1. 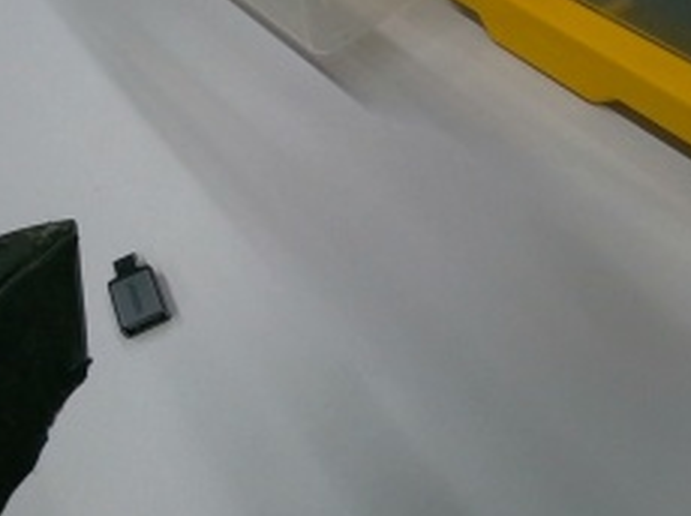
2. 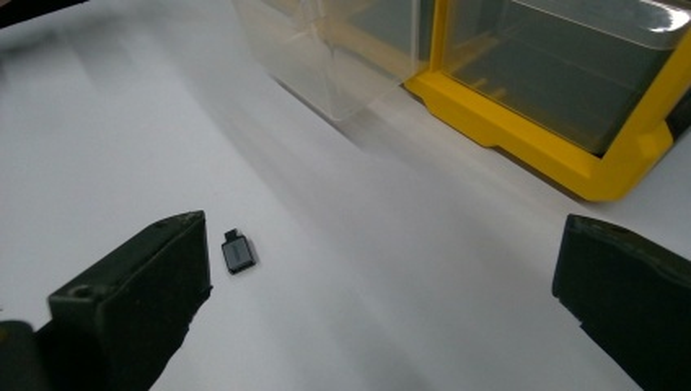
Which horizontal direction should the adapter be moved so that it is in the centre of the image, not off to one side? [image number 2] Right
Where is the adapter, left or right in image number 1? Left
